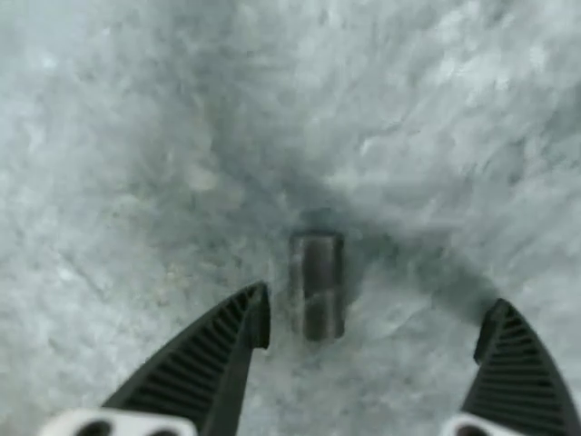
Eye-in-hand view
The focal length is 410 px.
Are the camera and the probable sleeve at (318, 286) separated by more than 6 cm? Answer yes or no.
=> yes
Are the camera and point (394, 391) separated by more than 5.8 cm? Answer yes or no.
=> yes
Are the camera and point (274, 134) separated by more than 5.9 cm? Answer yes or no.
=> yes
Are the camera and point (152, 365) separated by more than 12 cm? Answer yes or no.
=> no
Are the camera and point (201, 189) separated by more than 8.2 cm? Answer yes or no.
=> yes
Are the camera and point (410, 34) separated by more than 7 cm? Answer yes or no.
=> yes
